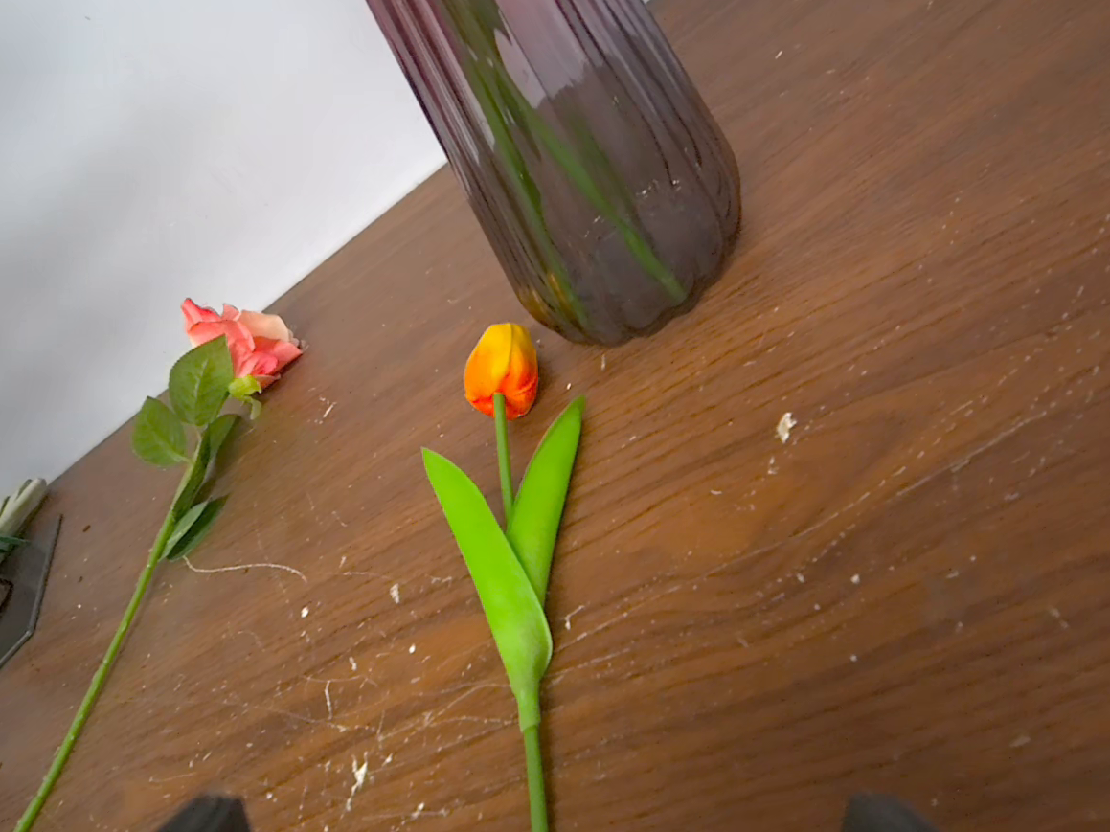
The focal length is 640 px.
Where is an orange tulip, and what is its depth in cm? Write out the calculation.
Pixel: (502, 362)
Edge pixels: (464, 370), (537, 370)
Apparent size = 537 - 464 = 73 px
Actual size ≈ 3.3 cm
Distance from the camera = focal length · actual size / apparent size = 640 · 3.3 / 73 = 28.9 cm
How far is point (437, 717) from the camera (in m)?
0.233
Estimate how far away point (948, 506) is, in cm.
17.1
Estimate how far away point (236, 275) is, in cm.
57.6
